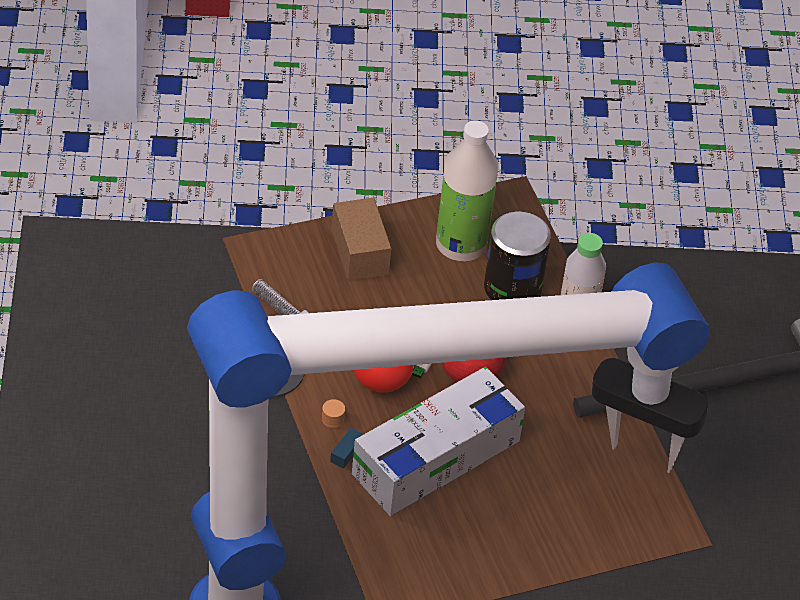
Find the depth of the box at (361, 238). (in m) A rough figure will do. 3.4 m.
How long would a straight line from the cap at (333, 413) to the can at (517, 256) be (m)? A rough figure will do. Best guess: 0.3 m.
How much deeper does pixel (158, 118) sit in the image than the block at (345, 448) (m)? A rough figure will do. 1.6 m, approximately.
From the camera, how far is the cap at (333, 413) (m)? A rough figure will do. I'd say 3.2 m.
Measured from the camera, is pixel (429, 413) farther than pixel (409, 178)? Nope.
Tell me the distance from the camera to the can at (517, 256). (in m) A rough figure will do. Roughly 3.3 m.
How far away from the viewer does pixel (565, 473) sit (m)? A rough figure will do. I'd estimate 3.2 m.
Depth-wise, which is further back, pixel (371, 187) or pixel (623, 340)? Pixel (371, 187), by depth.
